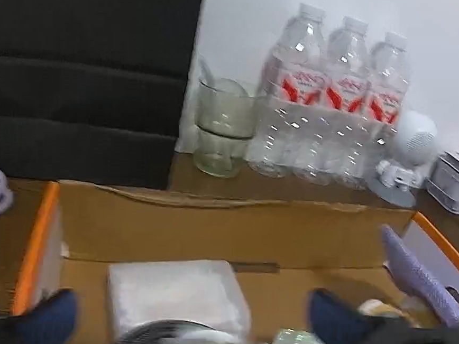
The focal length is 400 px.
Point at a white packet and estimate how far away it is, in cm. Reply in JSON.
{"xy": [177, 291], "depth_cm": 24.5}
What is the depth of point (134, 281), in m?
0.244
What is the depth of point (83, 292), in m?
0.281
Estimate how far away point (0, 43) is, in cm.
33.5
